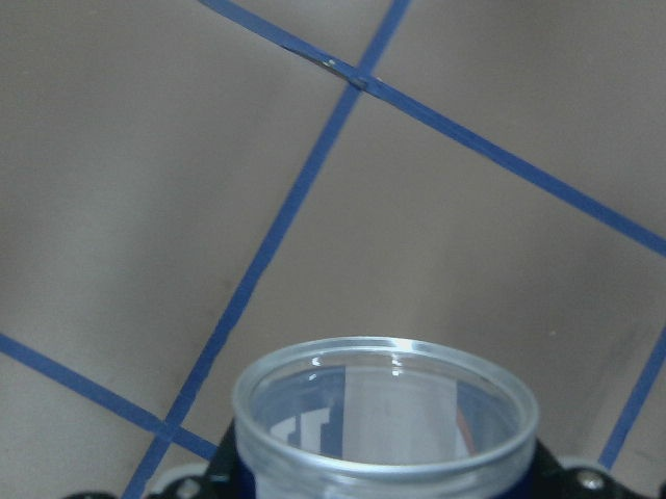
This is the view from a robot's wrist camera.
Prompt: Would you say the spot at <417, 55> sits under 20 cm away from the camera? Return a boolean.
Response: false

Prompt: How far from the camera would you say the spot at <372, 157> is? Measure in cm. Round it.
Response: 29

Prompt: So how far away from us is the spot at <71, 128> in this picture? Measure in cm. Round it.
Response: 28

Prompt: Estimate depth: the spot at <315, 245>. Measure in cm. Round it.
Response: 29

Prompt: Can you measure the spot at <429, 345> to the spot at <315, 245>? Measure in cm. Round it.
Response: 9

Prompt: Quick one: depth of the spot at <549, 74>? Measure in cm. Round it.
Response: 30

